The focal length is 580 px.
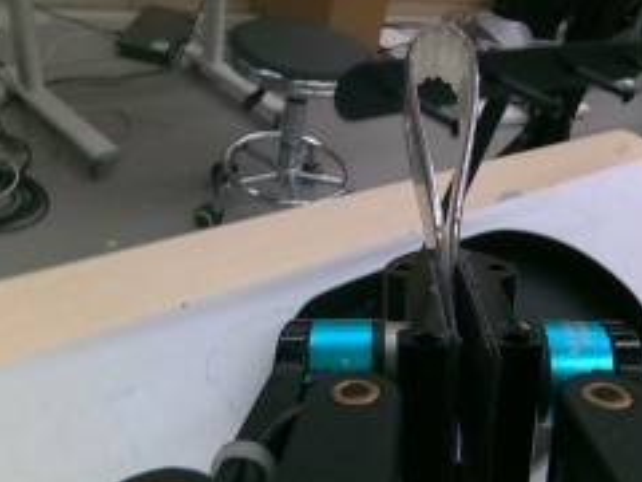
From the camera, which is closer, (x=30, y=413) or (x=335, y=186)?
(x=30, y=413)

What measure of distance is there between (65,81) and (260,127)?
0.60 metres

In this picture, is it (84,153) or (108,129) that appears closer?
(84,153)

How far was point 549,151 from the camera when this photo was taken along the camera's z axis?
0.70 metres

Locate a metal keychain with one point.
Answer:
[442,124]

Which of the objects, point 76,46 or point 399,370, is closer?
point 399,370

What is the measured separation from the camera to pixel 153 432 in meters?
0.30

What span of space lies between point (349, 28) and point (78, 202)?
1335 millimetres

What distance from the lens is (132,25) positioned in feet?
7.27

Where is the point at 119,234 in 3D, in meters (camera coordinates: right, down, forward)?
(-0.453, -0.013, 1.386)

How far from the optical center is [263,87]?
1.20 m

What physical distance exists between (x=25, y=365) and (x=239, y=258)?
16.2 cm

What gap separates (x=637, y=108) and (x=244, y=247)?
9.376ft

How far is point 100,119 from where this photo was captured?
175.8 cm

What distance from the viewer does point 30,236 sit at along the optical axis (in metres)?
1.33

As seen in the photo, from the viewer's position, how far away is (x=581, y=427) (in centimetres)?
6.1

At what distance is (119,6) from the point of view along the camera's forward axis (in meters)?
2.38

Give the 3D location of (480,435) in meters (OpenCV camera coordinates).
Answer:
(0.023, 0.028, 0.080)
